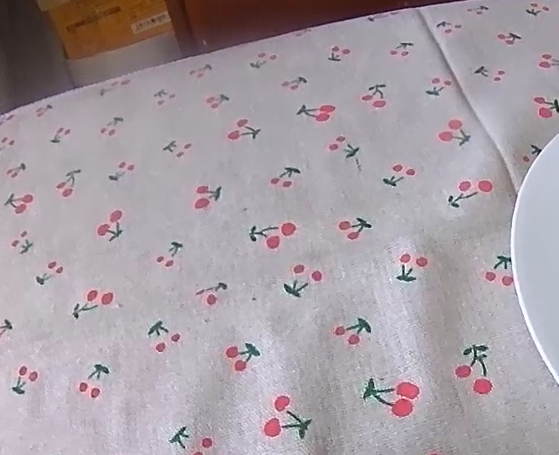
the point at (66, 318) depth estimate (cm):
24
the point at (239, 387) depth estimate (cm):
21
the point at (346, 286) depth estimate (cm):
22
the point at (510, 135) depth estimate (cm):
26
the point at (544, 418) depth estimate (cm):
17
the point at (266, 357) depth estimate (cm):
21
